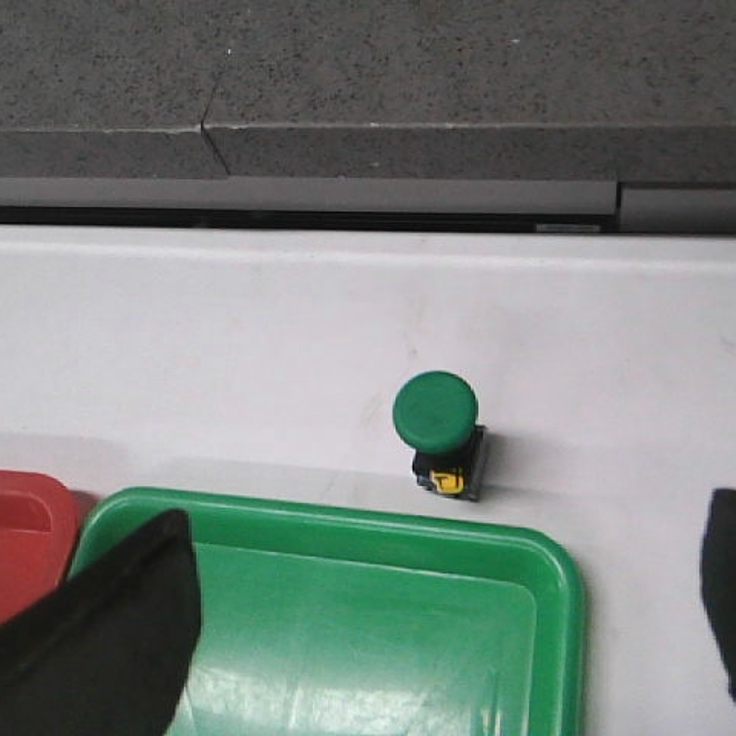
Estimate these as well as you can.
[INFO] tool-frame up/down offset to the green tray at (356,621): 7.1 inches down
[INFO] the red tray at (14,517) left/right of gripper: Left
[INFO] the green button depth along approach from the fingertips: 7.9 inches
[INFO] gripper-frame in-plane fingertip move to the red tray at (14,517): 9.1 inches left, 6.1 inches down
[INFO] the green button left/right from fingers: 0.3 inches left
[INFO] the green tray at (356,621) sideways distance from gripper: 1.8 inches left
